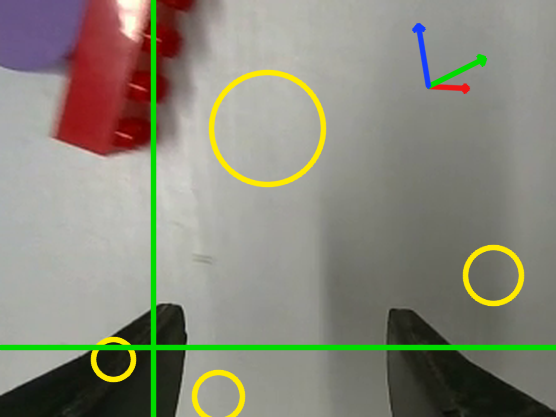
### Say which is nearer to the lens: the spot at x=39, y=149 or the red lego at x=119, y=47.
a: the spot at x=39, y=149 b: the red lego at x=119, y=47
b

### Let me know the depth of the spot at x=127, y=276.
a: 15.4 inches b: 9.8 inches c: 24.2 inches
b

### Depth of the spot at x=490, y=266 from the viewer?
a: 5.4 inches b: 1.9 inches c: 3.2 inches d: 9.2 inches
d

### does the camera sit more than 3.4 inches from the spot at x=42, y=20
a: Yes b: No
a

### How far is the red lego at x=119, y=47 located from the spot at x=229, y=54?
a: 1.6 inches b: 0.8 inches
a

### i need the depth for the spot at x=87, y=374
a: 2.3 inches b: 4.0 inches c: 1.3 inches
b

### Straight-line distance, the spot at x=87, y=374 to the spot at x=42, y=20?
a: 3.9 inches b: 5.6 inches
b

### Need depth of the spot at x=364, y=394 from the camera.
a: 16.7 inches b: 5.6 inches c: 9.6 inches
c

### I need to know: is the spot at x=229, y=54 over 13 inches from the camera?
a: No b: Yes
a

